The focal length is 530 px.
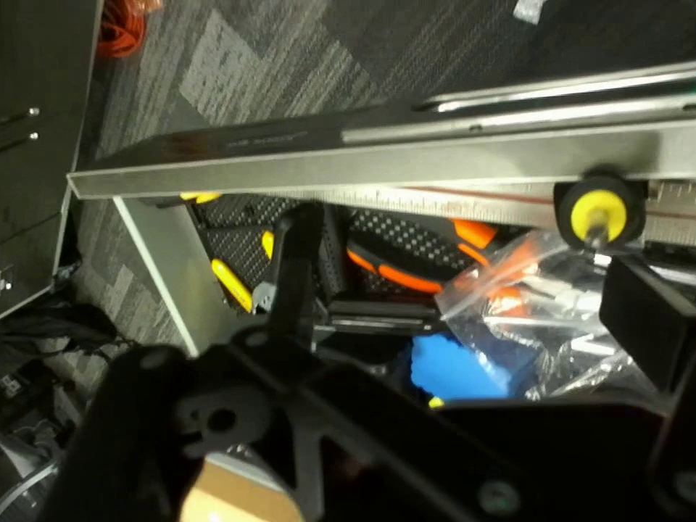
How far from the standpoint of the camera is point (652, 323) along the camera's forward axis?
127mm

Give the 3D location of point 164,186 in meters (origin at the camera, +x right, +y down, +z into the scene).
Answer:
(-0.113, -0.046, 0.337)

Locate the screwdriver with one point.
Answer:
[599, 212]

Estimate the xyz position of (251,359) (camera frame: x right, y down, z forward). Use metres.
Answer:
(-0.019, 0.020, 0.107)

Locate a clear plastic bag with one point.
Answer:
[548, 325]

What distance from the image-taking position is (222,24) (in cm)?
140.5

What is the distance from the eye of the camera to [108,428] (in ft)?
0.293

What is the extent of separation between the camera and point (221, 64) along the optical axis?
4.815 feet

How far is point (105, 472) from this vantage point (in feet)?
0.264

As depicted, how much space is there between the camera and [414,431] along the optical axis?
0.260 ft

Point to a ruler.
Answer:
(497, 209)

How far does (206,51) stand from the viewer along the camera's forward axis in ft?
4.862

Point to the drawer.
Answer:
(351,168)

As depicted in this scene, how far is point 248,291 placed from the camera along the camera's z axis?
1.401 ft

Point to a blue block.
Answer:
[454, 369]

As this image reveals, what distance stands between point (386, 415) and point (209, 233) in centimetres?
35.8

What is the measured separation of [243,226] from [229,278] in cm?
6.0
